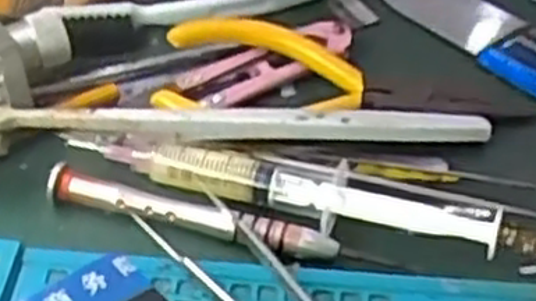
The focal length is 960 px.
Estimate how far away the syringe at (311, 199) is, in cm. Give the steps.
Opposite edges: (69, 139), (500, 233)
Actual span ≈ 14.2 cm
Span in pixels = √((500 − 69)² + (233 − 139)²) = 441 px
Depth = focal length × actual span / span in pixels = 960 × 14.2 / 441 = 30.9 cm
